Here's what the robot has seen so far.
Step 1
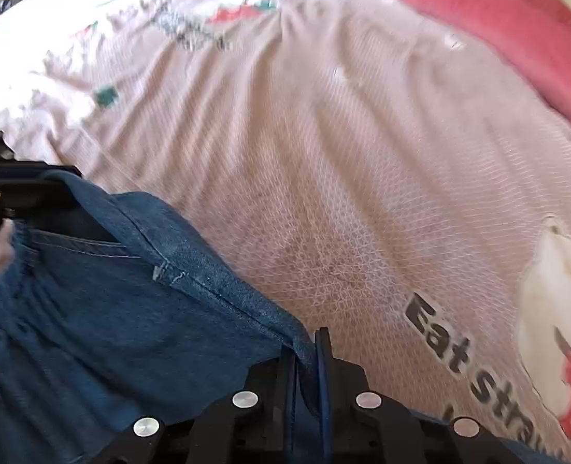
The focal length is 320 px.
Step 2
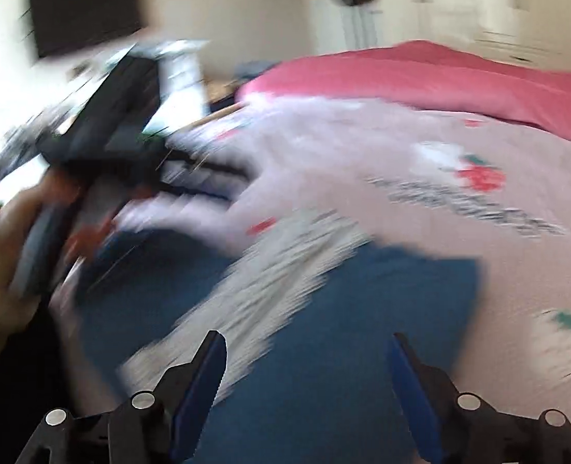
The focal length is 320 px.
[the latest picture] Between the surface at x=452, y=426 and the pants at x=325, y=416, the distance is 4.5 inches.
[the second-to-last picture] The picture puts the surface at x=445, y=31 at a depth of 14.0 inches.
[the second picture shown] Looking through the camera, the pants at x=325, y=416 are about 6.2 inches away.
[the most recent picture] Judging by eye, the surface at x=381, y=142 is 20.4 inches from the camera.
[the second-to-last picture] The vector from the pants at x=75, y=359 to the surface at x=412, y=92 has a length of 13.5 inches.
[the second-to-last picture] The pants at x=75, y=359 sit 5.3 inches from the camera.
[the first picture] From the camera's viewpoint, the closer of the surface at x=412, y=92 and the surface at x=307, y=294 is the surface at x=307, y=294.
